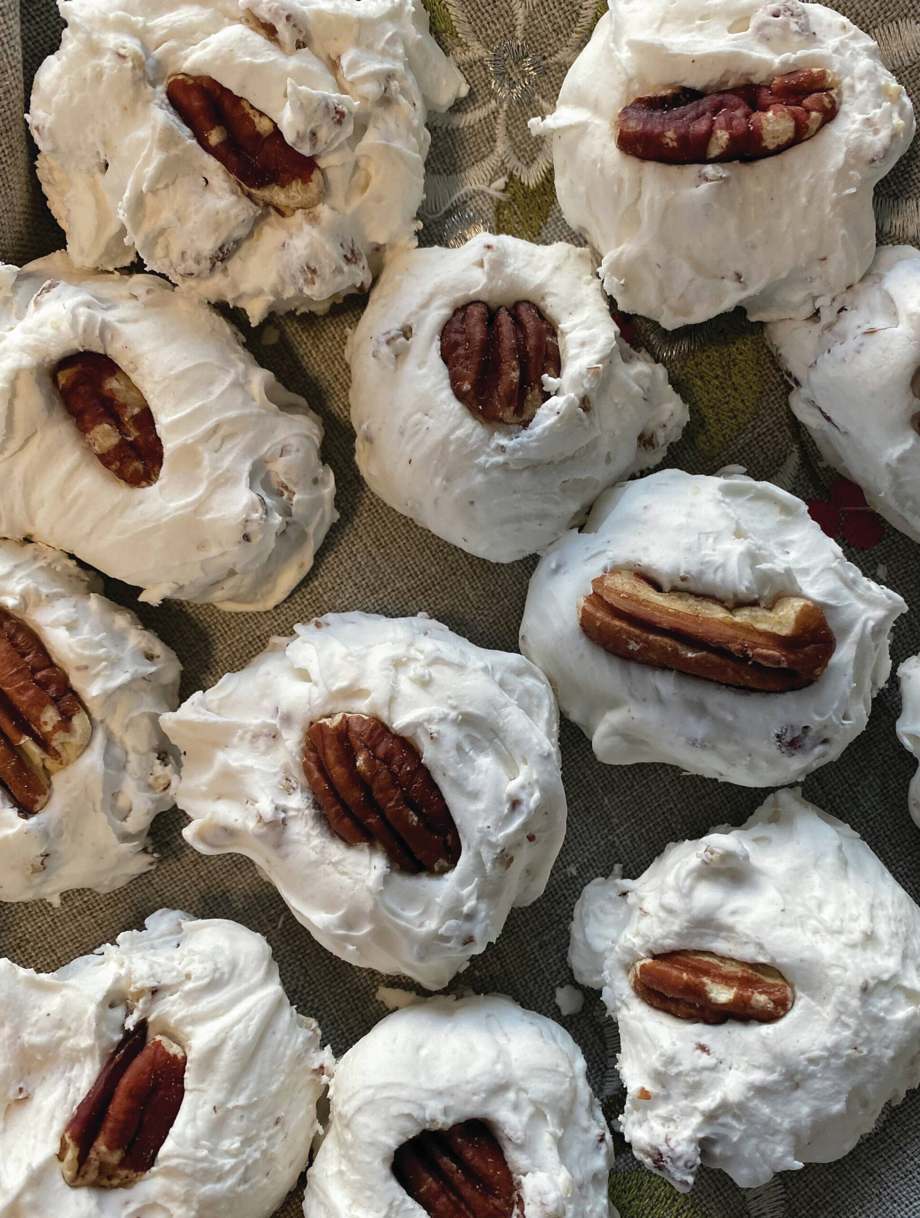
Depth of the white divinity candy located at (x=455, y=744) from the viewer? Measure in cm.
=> It's roughly 17.6cm from the lens.
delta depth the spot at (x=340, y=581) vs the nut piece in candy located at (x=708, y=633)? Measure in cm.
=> Estimated 2.8cm.
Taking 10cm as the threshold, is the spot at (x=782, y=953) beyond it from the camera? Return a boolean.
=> true
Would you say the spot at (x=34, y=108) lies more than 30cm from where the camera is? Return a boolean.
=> false
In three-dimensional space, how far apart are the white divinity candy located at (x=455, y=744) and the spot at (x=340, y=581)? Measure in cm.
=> It comes to 3.6cm.
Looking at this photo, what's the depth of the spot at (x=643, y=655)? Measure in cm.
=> Roughly 17.6cm.
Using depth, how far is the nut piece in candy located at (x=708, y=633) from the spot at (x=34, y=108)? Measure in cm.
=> Approximately 11.0cm.
